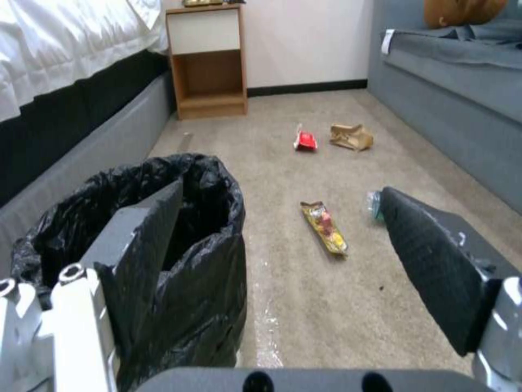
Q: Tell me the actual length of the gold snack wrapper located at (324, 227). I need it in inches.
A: It measures roughly 7 inches.
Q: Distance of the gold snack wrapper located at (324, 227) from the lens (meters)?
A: It's 0.74 meters away.
